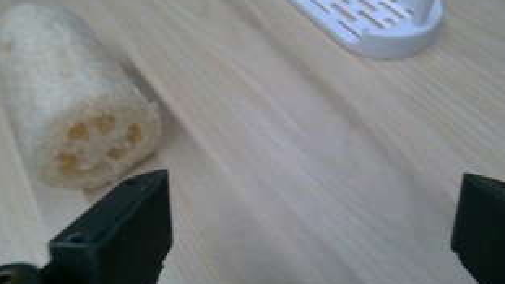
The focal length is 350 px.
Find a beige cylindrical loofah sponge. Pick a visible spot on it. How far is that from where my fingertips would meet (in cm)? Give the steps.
Where the fingertips would meet: at (304, 189), depth ≈ 11.2 cm
Beige cylindrical loofah sponge: at (83, 116), depth ≈ 12.4 cm
Ahead = object depth - fingertip depth = 12.4 - 11.2 = 1.2 cm
Right of the fingertips ≈ -7.7 cm
Down from the fingertips ≈ -2.5 cm
Straight-line distance = sqrt(ahead^2 + right^2 + down^2) = sqrt(1.2^2 + (-7.7)^2 + (-2.5)^2) = 8.2 cm
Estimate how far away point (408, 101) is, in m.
0.186
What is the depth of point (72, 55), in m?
0.140
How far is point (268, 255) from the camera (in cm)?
14.3
